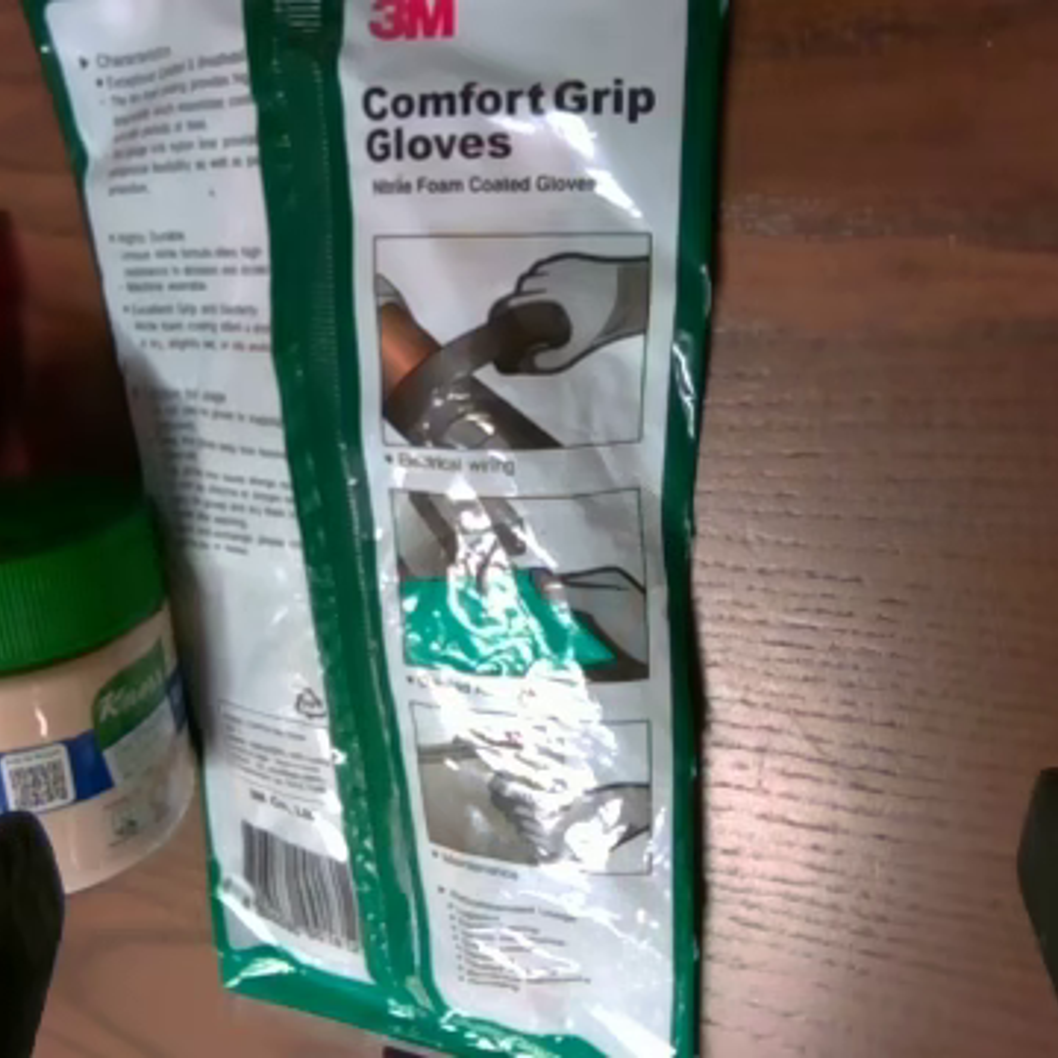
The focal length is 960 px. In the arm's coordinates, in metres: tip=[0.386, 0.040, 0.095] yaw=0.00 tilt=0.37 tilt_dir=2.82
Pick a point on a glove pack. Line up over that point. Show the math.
Glove pack: at (465, 530)
Going straight down, the gripper lands at: (700, 545)
Gap right in the picture ≈ -0.042 m
Gap up in the picture ≈ 0.004 m
Picture right, in the arm's axes = (cos(yaw), sin(yaw)) = (cos(0.00), sin(0.00)) = (1.000, 0.000)
Picture up, in the arm's axes = (-sin(yaw), cos(yaw)) = (0.000, 1.000)
Move = gap right · picture right + gap up · picture up = -0.042 · (1.000, 0.000) + 0.004 · (0.000, 1.000) = (-0.042, 0.004) m
Goal = tip + move = (0.386, 0.040) + (-0.042, 0.004) = (0.344, 0.044) m
Length of the move = √((-0.042)² + 0.004²) = 0.042 m
Lined up already (within 0.02 m)? 0.042 ≥ 0.02, so no
